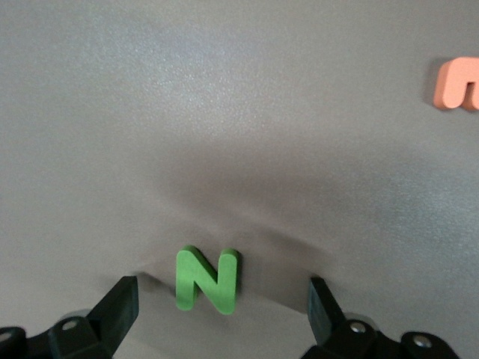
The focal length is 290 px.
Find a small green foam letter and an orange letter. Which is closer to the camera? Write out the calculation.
Small green foam letter: at (197, 274), depth ≈ 14.0 cm
Orange letter: at (459, 72), depth ≈ 11.8 cm
Compare the depths: 11.8 < 14.0
Answer: orange letter
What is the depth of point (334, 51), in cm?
12.6
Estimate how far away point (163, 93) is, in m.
0.135
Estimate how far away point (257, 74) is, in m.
0.130
